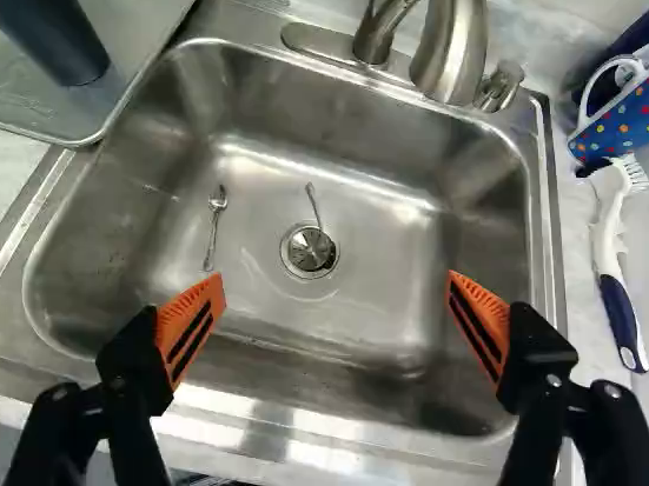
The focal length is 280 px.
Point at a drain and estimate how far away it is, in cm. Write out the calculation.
Location: (310, 253)
Edge pixels: (287, 232), (327, 272)
Apparent size = sqrt((327 - 287)^2 + (272 - 232)^2) = 57 px
Physical size: about 11.0 cm
Distance = focal length * physical size / apparent size = 280 * 11.0 / 57 = 54.0 cm
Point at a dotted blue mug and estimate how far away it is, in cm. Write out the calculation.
Location: (634, 121)
Edge pixels: (631, 56), (634, 149)
Apparent size = sqrt((634 - 631)^2 + (149 - 56)^2) = 93 px
Physical size: about 12.0 cm
Distance = focal length * physical size / apparent size = 280 * 12.0 / 93 = 36.1 cm
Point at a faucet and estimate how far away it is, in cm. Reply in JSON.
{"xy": [445, 71], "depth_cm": 18.8}
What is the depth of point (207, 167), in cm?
53.2
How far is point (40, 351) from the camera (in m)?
0.249
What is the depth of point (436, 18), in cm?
19.2
